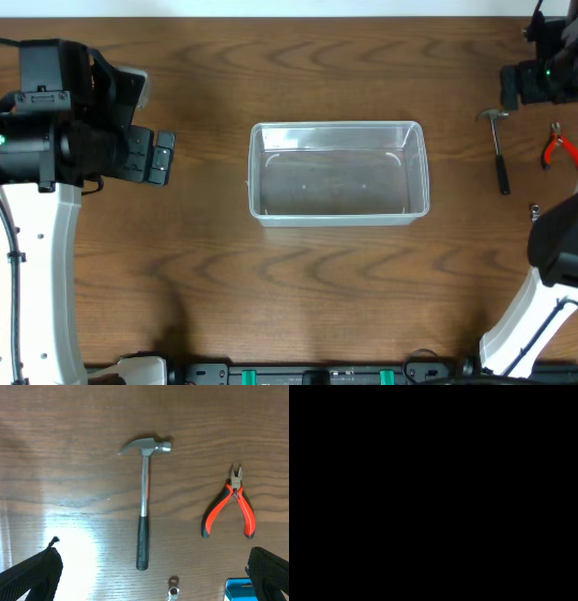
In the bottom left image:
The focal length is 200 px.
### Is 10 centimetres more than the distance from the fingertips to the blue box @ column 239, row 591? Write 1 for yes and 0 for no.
0

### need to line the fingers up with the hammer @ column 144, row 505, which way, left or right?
Left

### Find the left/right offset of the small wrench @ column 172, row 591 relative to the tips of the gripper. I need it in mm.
29 millimetres to the right

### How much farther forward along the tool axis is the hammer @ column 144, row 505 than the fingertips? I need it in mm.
162 millimetres

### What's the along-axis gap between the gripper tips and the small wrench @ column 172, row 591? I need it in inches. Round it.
5 inches

